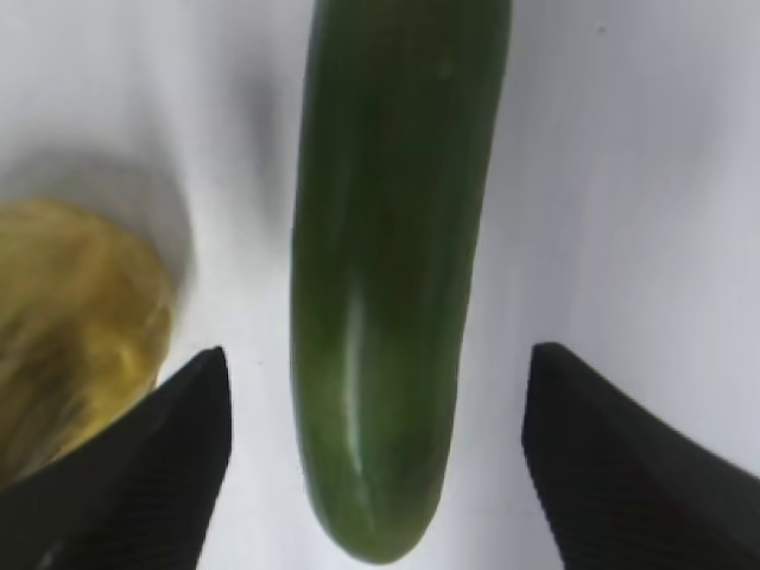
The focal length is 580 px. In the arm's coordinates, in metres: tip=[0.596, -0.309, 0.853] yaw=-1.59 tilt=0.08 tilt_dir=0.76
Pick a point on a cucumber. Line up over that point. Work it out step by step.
Cucumber: pixel (381, 297)
Going straight down, the gripper lands at: (379, 348)
Offset right in the picture: about 0.000 m
Offset up in the picture: about 0.012 m
Picture right, in the arm's axes = (cos(yaw), sin(yaw)) = (cos(-1.59), sin(-1.59)) = (-0.019, -1.000)
Picture up, in the arm's axes = (-sin(yaw), cos(yaw)) = (1.000, -0.019)
Move = offset right * picture right + offset up * picture up = 0.000 * (-0.019, -1.000) + 0.012 * (1.000, -0.019) = (0.012, 0.000) m
New position = tip + move = (0.596, -0.309) + (0.012, 0.000) = (0.608, -0.309) m
Length of the move = sqrt(0.012^2 + 0.000^2) = 0.012 m
Lined up to begin with (within 0.02 m)? 0.012 < 0.02, so yes
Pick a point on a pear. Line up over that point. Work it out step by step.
Pear: pixel (70, 321)
Going straight down, the gripper lands at: (379, 348)
Offset right in the picture: about -0.065 m
Offset up in the picture: about 0.011 m
Picture right, in the arm's axes = (cos(yaw), sin(yaw)) = (cos(-1.59), sin(-1.59)) = (-0.019, -1.000)
Picture up, in the arm's axes = (-sin(yaw), cos(yaw)) = (1.000, -0.019)
Move = offset right * picture right + offset up * picture up = -0.065 * (-0.019, -1.000) + 0.011 * (1.000, -0.019) = (0.012, 0.065) m
New position = tip + move = (0.596, -0.309) + (0.012, 0.065) = (0.608, -0.244) m
Length of the move = sqrt(0.012^2 + 0.065^2) = 0.066 m
Lined up to begin with (within 0.02 m)? 0.066 >= 0.02, so no
